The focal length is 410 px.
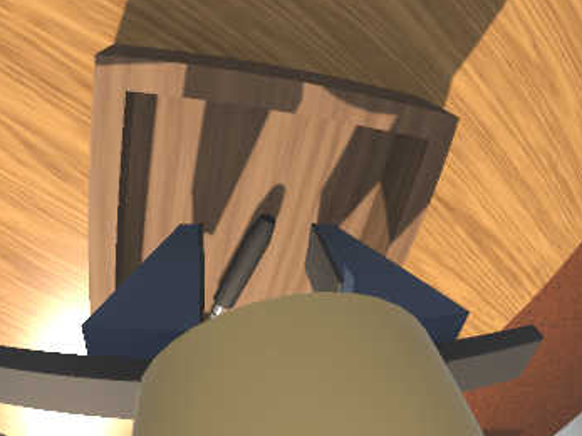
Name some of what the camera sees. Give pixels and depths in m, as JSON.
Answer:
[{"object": "tray", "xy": [250, 163], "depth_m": 0.118}, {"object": "plug", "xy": [244, 264], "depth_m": 0.127}]

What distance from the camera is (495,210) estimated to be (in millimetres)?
154

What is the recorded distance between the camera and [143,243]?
0.12 meters

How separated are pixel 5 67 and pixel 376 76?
0.358 feet

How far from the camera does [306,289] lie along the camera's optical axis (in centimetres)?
14.8

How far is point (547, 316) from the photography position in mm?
1848

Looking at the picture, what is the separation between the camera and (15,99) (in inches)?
3.73

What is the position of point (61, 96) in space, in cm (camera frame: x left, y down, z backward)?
(6.4, -3.4, -9.8)

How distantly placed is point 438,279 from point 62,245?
14.6cm

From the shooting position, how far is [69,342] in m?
0.14

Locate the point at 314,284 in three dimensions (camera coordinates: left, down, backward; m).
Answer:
(-0.007, 0.020, -0.122)

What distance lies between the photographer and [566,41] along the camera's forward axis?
0.12 metres

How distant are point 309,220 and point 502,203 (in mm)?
84

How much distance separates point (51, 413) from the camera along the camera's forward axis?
170mm

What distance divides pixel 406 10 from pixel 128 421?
0.701ft
